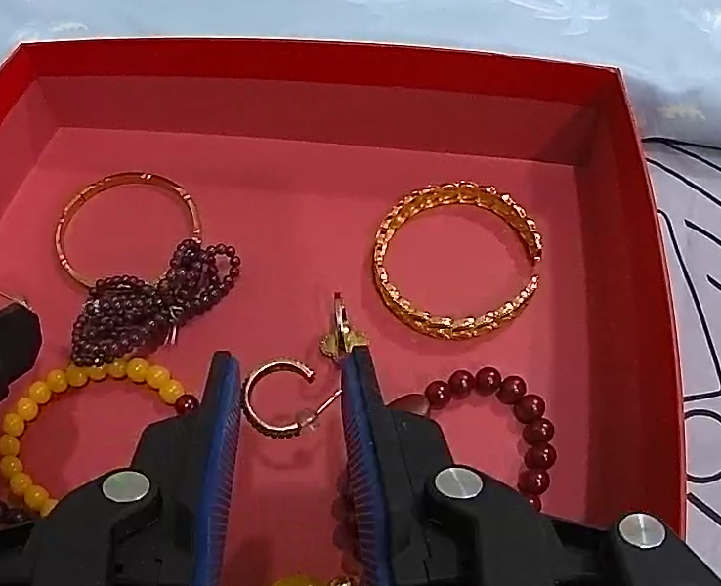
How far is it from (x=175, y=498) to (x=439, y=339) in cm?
11.9

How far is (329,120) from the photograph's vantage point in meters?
0.225

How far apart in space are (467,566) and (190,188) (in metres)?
0.189

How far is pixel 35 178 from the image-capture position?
23.2cm

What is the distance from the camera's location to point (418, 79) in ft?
0.667

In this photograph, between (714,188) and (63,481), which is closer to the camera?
(63,481)

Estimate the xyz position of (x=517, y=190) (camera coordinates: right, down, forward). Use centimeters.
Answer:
(5.8, -3.6, 21.7)

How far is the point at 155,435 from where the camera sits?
0.096 m

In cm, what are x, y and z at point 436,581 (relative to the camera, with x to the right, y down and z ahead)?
(1.0, 3.7, 7.1)

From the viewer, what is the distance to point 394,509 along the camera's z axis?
81 millimetres

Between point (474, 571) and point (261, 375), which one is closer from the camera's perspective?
point (474, 571)

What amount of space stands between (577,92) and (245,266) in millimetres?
132

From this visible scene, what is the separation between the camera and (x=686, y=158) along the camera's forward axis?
22.5 centimetres

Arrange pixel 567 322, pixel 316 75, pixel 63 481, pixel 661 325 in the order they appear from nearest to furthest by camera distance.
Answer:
1. pixel 661 325
2. pixel 63 481
3. pixel 567 322
4. pixel 316 75

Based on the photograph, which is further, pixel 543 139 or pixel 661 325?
pixel 543 139

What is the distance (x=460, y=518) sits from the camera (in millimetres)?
77

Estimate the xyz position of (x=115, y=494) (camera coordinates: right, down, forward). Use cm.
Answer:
(-3.3, 2.9, 7.5)

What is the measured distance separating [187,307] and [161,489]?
0.114 m

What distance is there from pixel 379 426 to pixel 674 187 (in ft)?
0.599

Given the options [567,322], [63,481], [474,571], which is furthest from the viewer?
[567,322]

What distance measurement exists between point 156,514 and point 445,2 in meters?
0.231

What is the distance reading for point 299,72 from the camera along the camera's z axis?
0.684 ft

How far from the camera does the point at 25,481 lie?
0.158 metres
